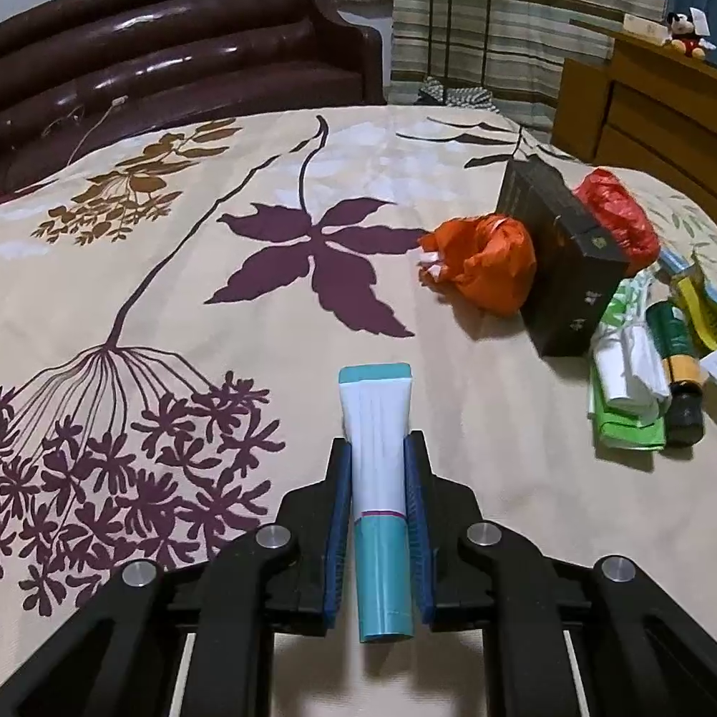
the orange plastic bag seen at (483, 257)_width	50 mm
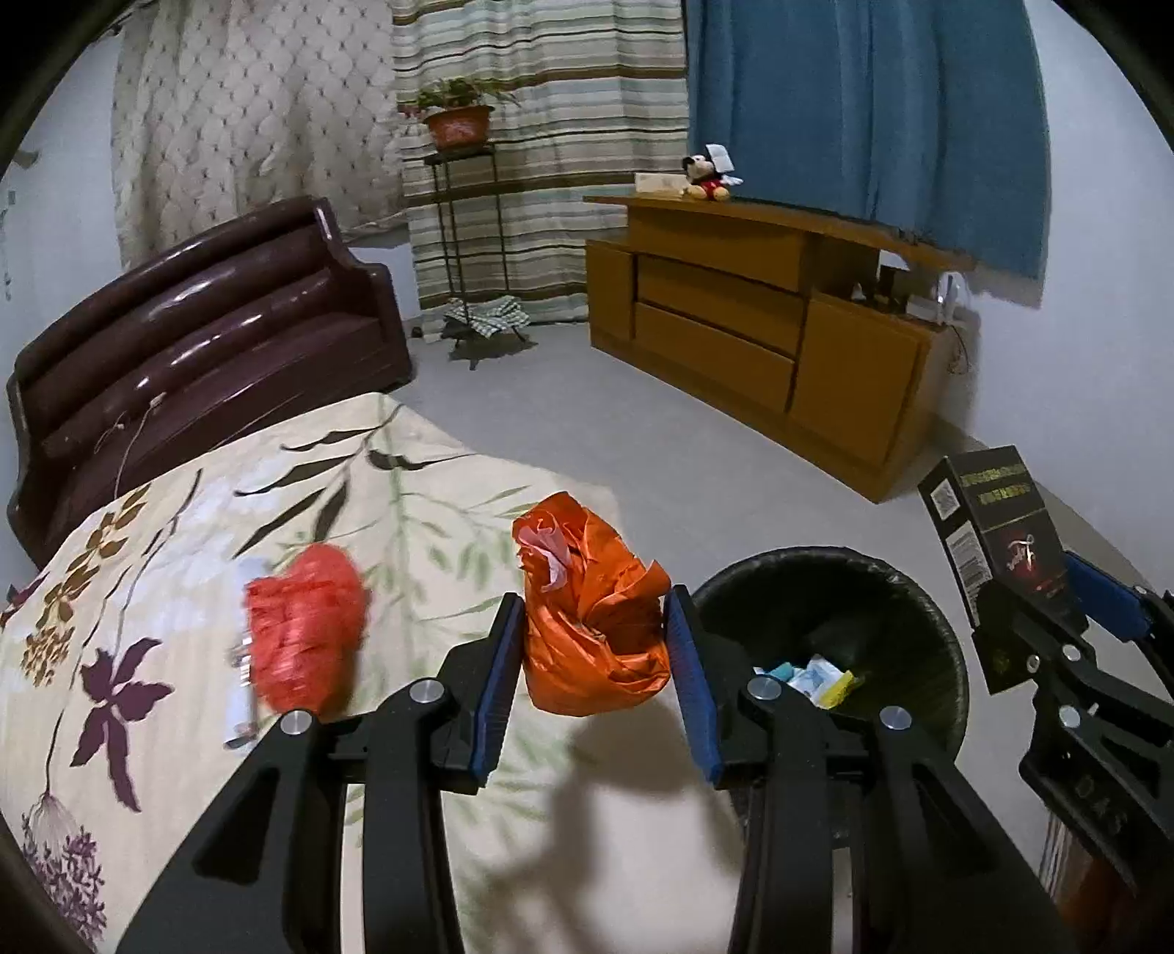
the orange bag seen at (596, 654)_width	33 mm
